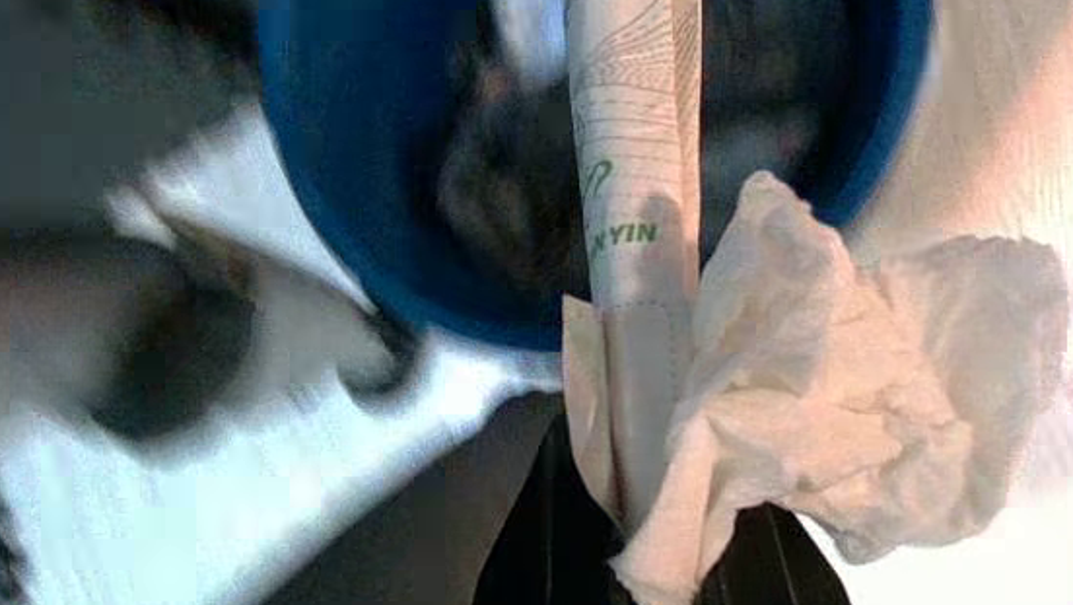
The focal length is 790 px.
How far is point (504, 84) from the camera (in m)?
0.500
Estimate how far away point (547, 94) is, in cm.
43.3
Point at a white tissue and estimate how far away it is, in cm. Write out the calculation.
Location: (865, 399)
Edges: (682, 389), (1005, 490)
Size in pixels = √((1005 − 682)² + (490 − 389)²) = 338 px
Physical size ≈ 3.6 cm
Distance = focal length × physical size / size in pixels = 790 × 3.6 / 338 = 8.4 cm
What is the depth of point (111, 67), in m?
0.545
